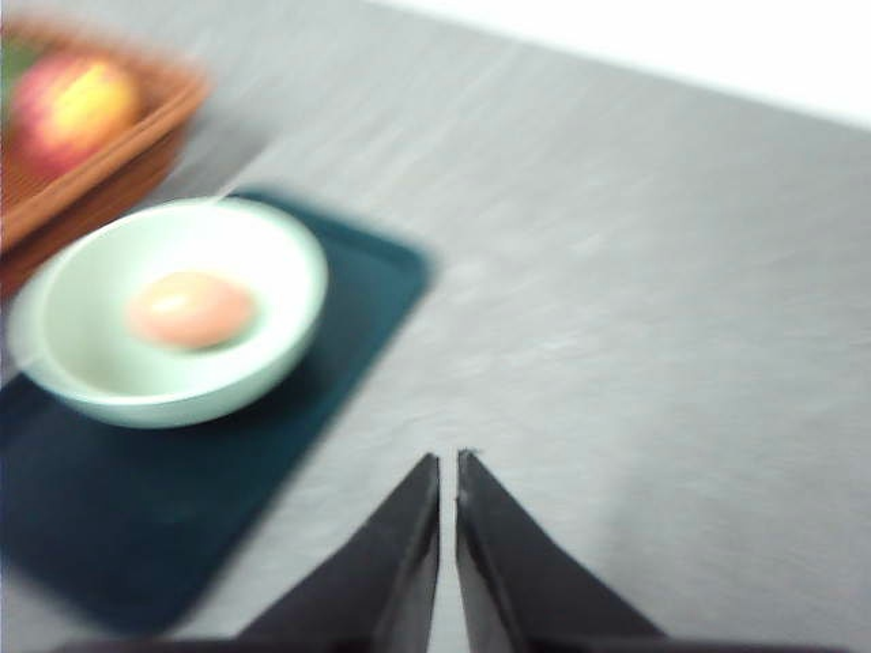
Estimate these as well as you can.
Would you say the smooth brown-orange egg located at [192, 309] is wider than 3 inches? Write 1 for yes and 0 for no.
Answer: 0
